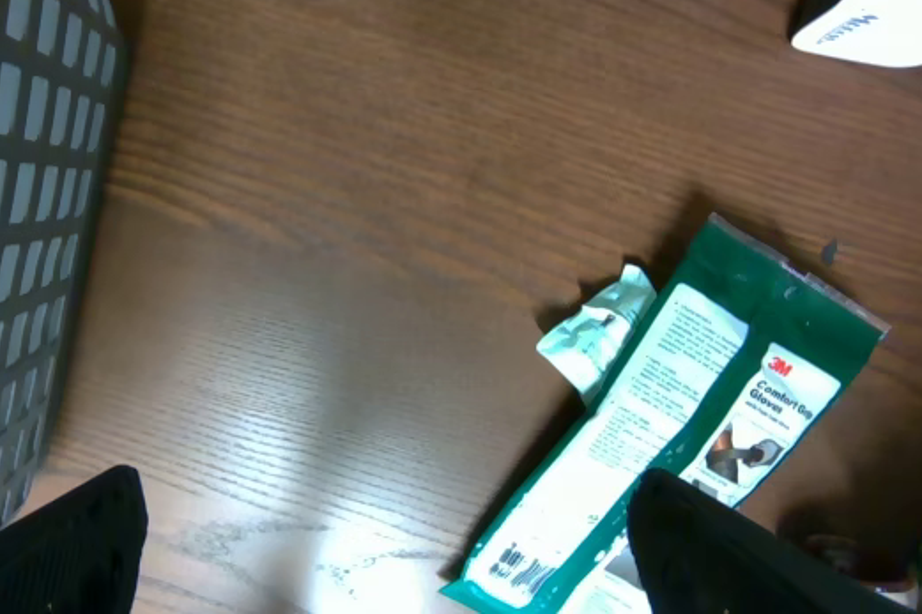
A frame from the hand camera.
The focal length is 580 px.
Compute the lateral displacement of the packet seen at (581, 345) from the center of the fingertips. Measure in cm. Roughly is fine. Don't use digits.
Answer:
Right: thirteen centimetres.
What's the z-distance of the packet seen at (581, 345) from the camera (cm)? Roughly is fine. Don't use digits.
Answer:
Thirty-six centimetres.
